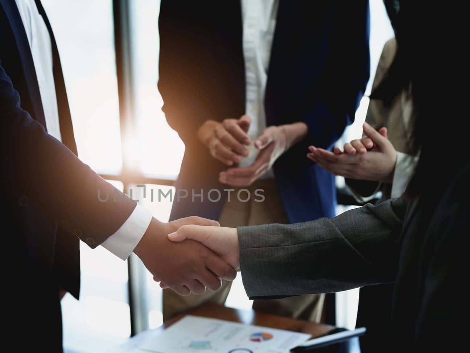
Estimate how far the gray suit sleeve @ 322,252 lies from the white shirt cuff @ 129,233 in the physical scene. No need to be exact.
35 cm

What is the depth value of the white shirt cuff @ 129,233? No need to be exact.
112 cm

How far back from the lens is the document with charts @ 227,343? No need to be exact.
120 cm

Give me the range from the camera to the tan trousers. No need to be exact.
141 cm

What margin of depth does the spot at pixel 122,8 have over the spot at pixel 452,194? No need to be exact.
99 cm

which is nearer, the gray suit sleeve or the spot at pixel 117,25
The gray suit sleeve

